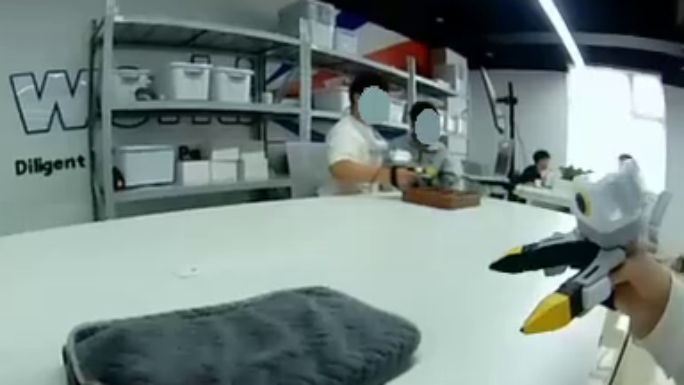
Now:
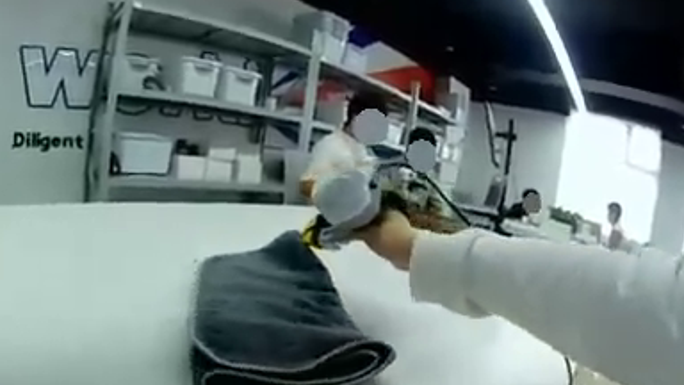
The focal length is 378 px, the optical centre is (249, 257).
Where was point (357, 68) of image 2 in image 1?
[349, 52]
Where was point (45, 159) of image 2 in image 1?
[49, 182]
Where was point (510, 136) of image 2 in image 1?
[511, 100]
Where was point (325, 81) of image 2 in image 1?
[318, 69]
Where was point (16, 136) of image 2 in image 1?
[18, 164]
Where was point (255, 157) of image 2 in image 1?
[260, 154]
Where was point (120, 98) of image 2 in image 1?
[114, 113]
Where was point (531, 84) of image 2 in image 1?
[526, 45]
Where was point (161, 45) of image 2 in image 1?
[150, 54]
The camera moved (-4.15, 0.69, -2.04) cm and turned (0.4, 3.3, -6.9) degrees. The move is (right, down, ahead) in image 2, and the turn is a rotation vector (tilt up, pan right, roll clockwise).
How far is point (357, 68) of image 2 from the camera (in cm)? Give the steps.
Match in image 1: (349, 52)
Lens distortion: too large to triangulate
Depth ≈ 307.6 cm
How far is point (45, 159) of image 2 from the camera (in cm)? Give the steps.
Match in image 1: (49, 182)
Lens distortion: too large to triangulate
Depth ≈ 236.7 cm
